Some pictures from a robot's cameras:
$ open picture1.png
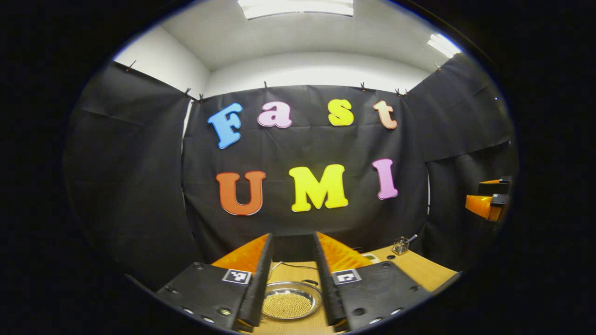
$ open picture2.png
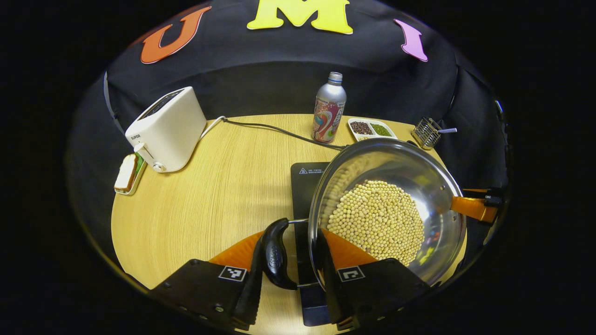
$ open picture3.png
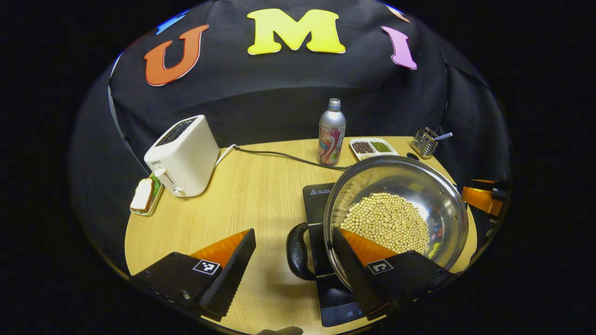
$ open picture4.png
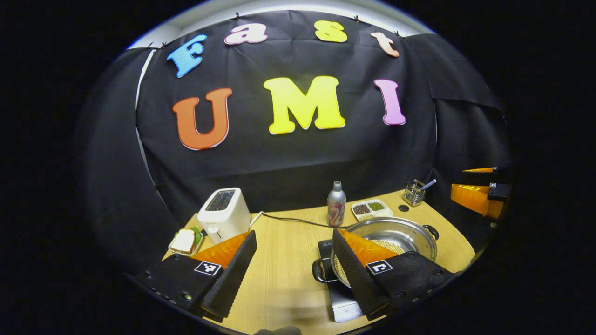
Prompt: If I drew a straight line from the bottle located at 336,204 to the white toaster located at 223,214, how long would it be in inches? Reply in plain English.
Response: 13.4 in

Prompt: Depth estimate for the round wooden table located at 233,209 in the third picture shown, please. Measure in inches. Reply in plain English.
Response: The camera is 11.6 in from the round wooden table located at 233,209 in the third picture shown.

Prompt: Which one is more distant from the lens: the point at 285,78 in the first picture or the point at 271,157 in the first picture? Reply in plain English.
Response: The point at 285,78 in the first picture is the farther one.

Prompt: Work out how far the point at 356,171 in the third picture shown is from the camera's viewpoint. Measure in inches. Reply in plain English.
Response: Approximately 8.0 in.

